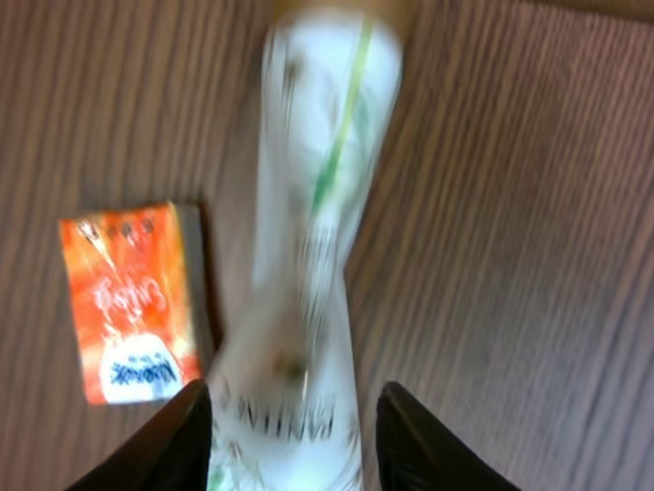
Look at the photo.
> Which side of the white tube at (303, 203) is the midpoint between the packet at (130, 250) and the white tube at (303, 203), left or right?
left
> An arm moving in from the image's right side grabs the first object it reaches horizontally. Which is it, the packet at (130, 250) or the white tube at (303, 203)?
the white tube
